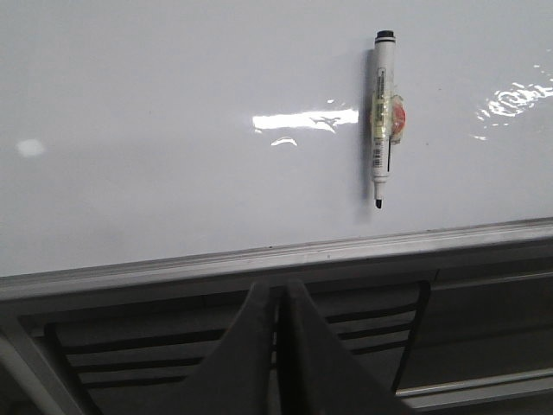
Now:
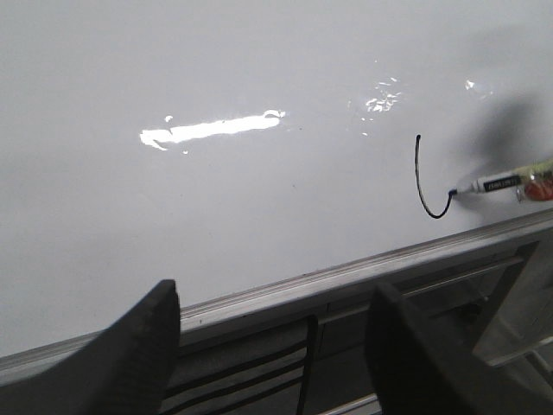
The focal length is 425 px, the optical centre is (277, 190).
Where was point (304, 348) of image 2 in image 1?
[413, 312]
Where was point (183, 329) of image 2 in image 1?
[313, 261]
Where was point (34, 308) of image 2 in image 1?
[198, 221]
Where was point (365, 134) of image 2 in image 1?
[507, 98]
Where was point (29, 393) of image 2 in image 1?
on the gripper
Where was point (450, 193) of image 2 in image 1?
out of view
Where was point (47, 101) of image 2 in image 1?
[225, 50]
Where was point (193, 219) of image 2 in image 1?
[331, 164]
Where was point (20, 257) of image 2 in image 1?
[192, 178]
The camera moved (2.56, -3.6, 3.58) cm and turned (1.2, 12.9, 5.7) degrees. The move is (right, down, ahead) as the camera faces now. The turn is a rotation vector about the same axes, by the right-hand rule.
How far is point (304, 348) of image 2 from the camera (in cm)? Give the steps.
Same point in image 1: (413, 312)
Lens distortion: small
Without the rotation = (413, 312) rotated by (-1.2, -12.9, -5.7) degrees = (325, 307)
Disparity in y = 307 - 348 = -41 px
Pixels from centre = 307 - 190 = 117 px
Depth = (focal length * move down - pixels from centre * move ahead) / disparity = (425 * (-3.6) - 117 * 3.58) / (-41) = (-1530 - 418.86) / (-41) = -1948.86 / (-41) = 47.5 cm
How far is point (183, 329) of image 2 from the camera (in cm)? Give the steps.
Same point in image 1: (313, 261)
Lens distortion: small
Without the rotation = (313, 261) rotated by (-1.2, -12.9, -5.7) degrees = (224, 271)
Disparity in y = 271 - 329 = -58 px
Pixels from centre = 271 - 190 = 81 px
Depth = (focal length * move down - pixels from centre * move ahead) / disparity = (425 * (-3.6) - 81 * 3.58) / (-58) = (-1530 - 289.98) / (-58) = -1819.98 / (-58) = 31.4 cm
